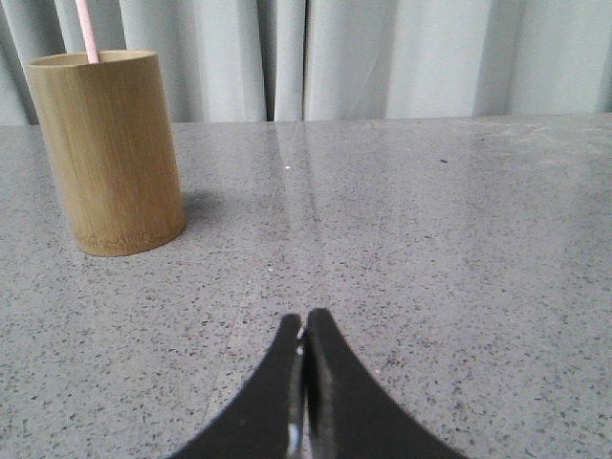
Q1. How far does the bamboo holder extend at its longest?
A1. Approximately 12.5 centimeters.

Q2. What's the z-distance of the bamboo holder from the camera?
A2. The camera is 28.8 centimeters from the bamboo holder.

